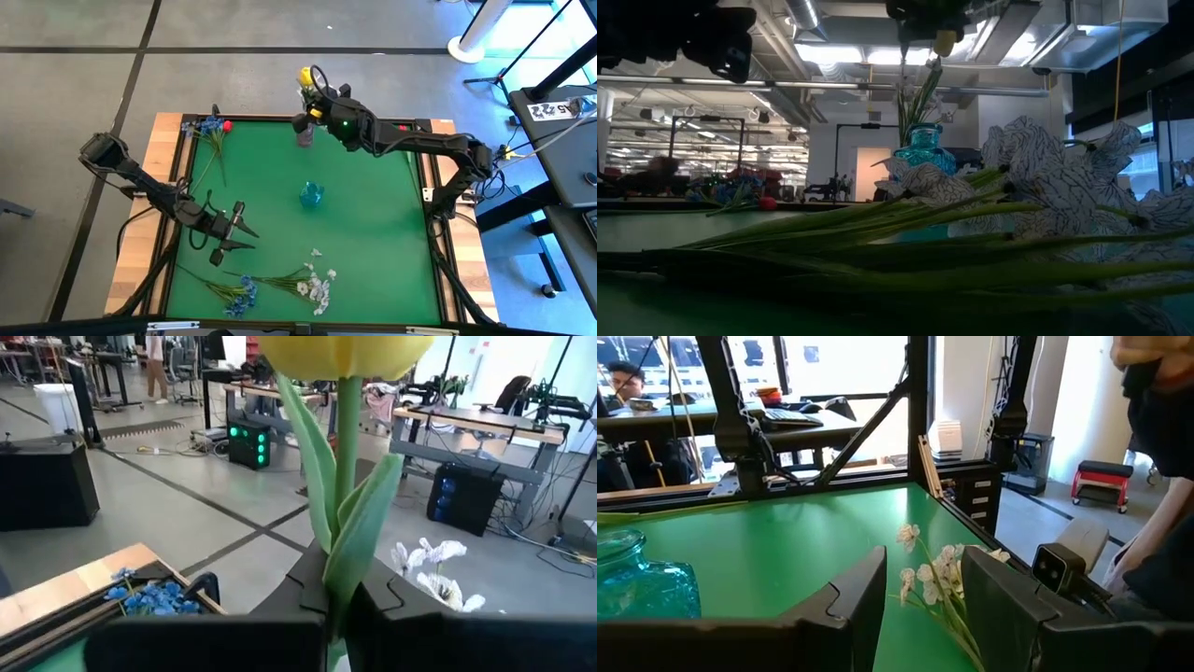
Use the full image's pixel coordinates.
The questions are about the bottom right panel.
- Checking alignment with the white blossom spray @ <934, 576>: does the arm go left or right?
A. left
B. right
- B
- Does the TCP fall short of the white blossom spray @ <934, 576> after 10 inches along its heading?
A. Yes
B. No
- B
